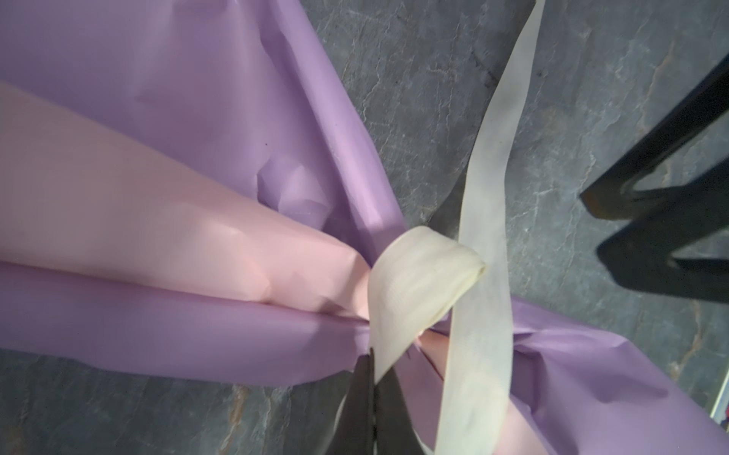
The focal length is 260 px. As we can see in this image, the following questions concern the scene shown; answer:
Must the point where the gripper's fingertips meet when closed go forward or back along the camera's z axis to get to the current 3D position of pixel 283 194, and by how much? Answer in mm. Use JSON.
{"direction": "forward", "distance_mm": 26}

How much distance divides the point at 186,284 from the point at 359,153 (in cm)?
7.9

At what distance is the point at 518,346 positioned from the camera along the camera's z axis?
0.118 meters

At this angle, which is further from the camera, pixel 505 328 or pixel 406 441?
pixel 505 328

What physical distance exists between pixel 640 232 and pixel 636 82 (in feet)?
0.687

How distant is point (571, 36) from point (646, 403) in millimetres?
223

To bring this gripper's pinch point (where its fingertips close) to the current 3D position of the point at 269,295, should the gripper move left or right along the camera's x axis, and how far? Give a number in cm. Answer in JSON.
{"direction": "left", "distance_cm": 3.9}

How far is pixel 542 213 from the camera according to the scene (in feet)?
0.579

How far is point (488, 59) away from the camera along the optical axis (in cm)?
18.4

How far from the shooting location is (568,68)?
19.0 cm

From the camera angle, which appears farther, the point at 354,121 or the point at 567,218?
the point at 567,218

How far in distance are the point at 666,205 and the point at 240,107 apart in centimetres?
14.1

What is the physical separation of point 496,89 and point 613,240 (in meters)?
0.142

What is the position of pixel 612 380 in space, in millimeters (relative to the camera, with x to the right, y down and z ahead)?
(105, 63, 110)

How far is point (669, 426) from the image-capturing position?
104mm

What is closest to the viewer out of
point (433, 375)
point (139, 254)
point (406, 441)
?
point (406, 441)

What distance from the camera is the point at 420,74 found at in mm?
177

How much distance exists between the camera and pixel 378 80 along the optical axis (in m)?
0.174

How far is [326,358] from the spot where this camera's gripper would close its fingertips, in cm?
2.2

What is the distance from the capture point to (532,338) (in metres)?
0.114

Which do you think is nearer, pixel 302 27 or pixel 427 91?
pixel 302 27

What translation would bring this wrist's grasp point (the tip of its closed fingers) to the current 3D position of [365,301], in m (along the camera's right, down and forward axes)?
(-0.001, -0.021, 0.012)

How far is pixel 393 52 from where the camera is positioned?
0.177 m

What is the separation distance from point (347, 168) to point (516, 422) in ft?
0.362

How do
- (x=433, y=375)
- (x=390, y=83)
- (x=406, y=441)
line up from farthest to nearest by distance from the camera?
1. (x=390, y=83)
2. (x=433, y=375)
3. (x=406, y=441)

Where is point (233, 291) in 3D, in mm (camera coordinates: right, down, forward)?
(-51, 24, 97)

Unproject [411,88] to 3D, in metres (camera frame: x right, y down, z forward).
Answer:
(0.029, -0.086, 0.175)
